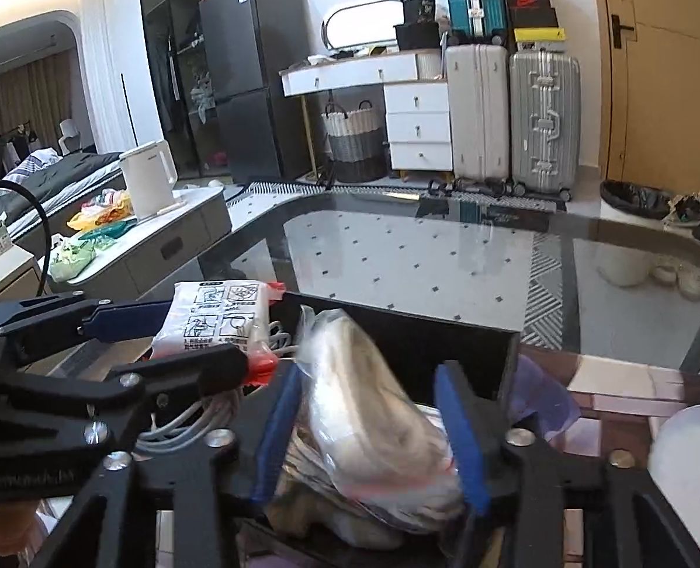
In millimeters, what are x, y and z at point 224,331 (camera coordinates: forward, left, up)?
(142, 52, -20)

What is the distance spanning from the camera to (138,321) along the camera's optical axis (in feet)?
0.51

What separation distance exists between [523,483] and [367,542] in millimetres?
100

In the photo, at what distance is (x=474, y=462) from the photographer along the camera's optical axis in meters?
0.07

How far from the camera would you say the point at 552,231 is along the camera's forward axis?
0.40 m

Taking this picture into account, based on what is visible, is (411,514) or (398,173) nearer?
(411,514)

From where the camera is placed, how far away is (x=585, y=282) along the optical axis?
30.2 centimetres

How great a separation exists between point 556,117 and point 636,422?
1622 millimetres

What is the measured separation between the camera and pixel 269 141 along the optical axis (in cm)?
213.8

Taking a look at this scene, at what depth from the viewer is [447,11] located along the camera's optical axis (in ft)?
4.63

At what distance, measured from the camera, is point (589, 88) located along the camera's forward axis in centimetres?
149.8

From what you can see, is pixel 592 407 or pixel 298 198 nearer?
pixel 592 407

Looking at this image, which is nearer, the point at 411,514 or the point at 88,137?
the point at 411,514

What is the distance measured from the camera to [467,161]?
1.70 m

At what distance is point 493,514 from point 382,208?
18.84 inches

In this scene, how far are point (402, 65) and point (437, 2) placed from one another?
43.7 cm

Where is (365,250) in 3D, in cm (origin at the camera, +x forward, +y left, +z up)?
(40.7, -1.8, 3.8)
